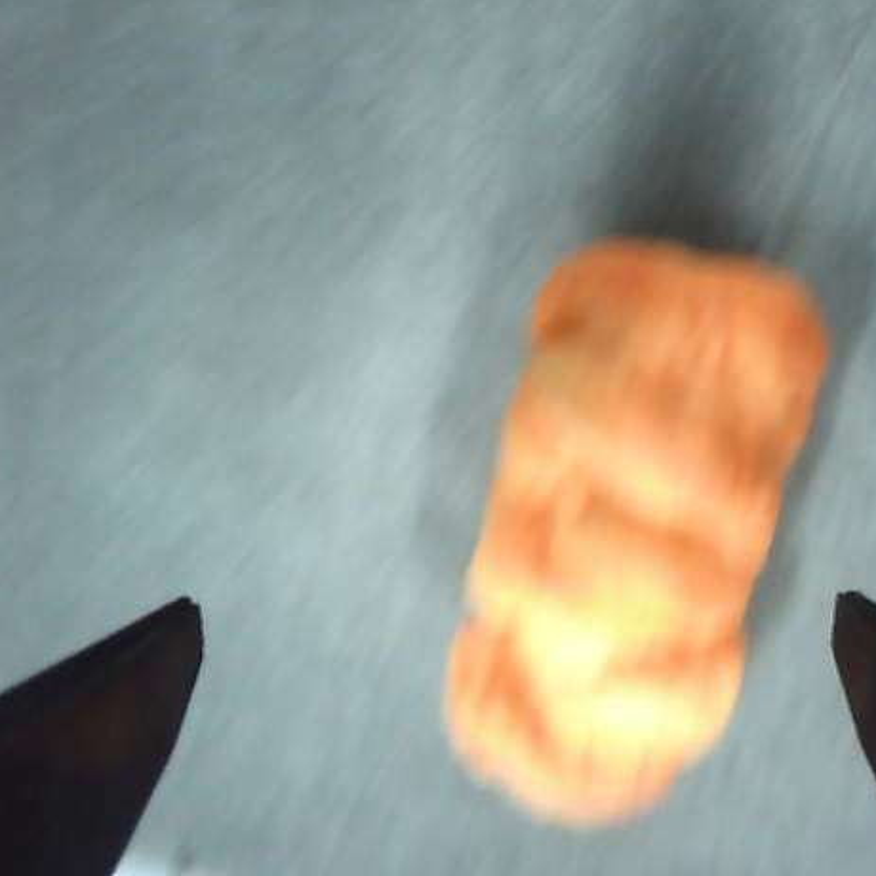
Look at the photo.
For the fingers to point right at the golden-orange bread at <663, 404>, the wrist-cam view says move up.
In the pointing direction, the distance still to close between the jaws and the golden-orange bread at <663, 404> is 4.3 cm.
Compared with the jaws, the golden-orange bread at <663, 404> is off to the right.
